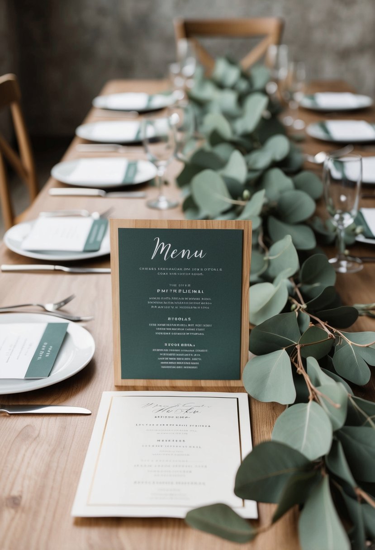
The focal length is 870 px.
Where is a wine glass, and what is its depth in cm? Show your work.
Position in the image: (342, 203)
Edges: (341, 157), (344, 272)
Size in pixels = √((344 - 341)² + (272 - 157)²) = 115 px
Real size ≈ 18.3 cm
Distance = focal length · real size / size in pixels = 870 · 18.3 / 115 = 138.4 cm
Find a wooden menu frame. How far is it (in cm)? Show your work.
Position in the image: (116, 303)
Edges: (179, 387), (181, 221)
Size in pixels = √((181 - 179)² + (387 - 221)²) = 166 px
Real size ≈ 21.2 cm
Distance = focal length · real size / size in pixels = 870 · 21.2 / 166 = 111.1 cm
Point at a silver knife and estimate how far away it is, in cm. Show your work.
Position in the image: (95, 192)
Edges: (49, 191), (144, 195)
Size in pixels = √((144 - 49)² + (195 - 191)²) = 95 px
Real size ≈ 19.8 cm
Distance = focal length · real size / size in pixels = 870 · 19.8 / 95 = 181.3 cm
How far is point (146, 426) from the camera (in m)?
1.048
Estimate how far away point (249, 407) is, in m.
1.085
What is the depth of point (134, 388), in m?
1.120
